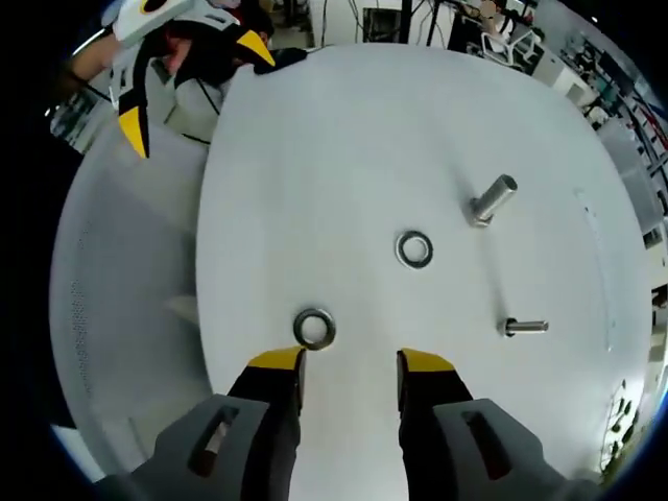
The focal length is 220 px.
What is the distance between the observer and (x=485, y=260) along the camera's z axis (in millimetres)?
181

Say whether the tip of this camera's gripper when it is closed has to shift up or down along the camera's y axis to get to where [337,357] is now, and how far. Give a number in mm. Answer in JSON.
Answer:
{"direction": "down", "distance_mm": 21}

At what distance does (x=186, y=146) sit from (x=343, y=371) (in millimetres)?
323

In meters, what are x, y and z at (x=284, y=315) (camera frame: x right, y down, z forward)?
(-0.048, 0.051, 0.178)

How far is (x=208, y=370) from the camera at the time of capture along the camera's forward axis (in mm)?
166

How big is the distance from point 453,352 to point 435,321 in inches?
1.31

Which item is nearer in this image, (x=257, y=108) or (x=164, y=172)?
(x=164, y=172)

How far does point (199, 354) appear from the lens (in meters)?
0.177

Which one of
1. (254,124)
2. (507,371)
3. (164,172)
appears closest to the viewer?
(507,371)

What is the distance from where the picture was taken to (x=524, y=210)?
7.65 inches

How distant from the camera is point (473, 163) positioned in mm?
214

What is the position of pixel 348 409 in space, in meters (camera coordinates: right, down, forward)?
(0.006, 0.129, 0.153)

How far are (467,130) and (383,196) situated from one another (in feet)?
0.571

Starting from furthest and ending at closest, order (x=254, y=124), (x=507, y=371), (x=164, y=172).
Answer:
(x=254, y=124) > (x=164, y=172) > (x=507, y=371)

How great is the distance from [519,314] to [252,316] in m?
0.257

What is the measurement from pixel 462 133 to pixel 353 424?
35.0 cm

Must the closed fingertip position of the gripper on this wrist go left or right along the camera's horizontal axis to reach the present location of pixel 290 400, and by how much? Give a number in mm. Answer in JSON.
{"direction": "left", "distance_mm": 23}

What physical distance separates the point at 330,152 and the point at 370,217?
0.089m

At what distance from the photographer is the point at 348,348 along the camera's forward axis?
0.552 feet

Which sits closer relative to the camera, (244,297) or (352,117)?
(244,297)

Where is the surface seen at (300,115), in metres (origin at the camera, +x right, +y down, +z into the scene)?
(-0.054, -0.184, 0.246)

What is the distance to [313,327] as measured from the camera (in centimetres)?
17.4

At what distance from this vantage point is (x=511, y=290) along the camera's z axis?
171 mm

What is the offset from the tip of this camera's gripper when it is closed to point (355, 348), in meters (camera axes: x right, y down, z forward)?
(0.007, 0.013, 0.042)

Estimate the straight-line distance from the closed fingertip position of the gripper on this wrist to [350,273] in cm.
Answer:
7.6

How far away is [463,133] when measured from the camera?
0.230m

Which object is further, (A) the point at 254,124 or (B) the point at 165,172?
(A) the point at 254,124
